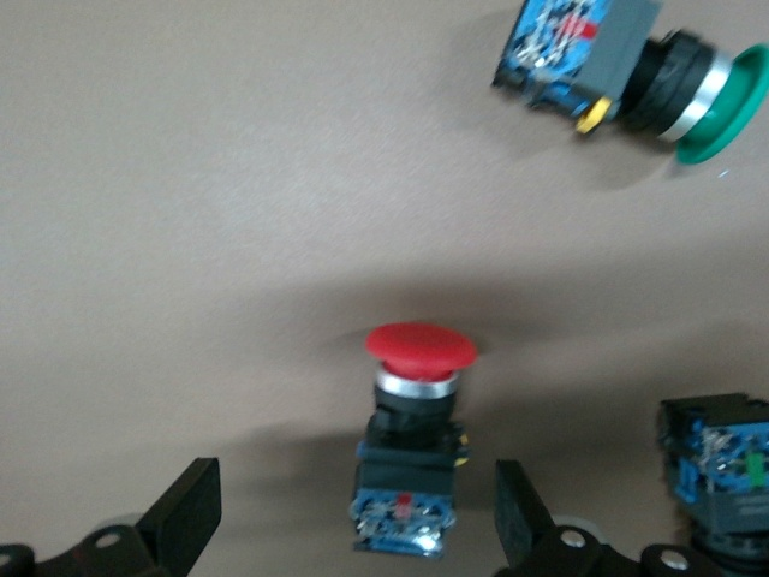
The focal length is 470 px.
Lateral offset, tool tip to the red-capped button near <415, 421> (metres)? right: 0.020 m
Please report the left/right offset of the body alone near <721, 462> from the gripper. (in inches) right: 4.8 in
